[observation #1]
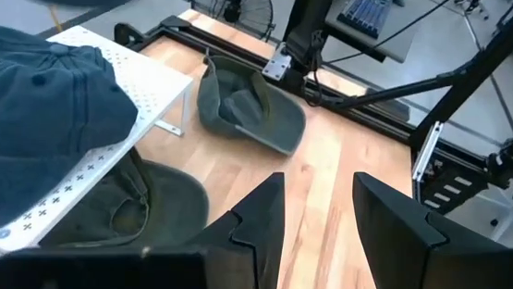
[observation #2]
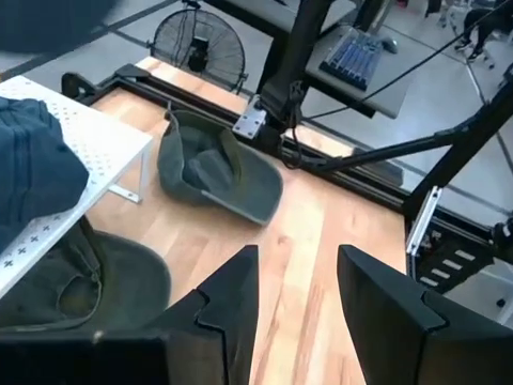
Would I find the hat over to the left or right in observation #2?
left
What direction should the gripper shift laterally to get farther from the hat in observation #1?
right
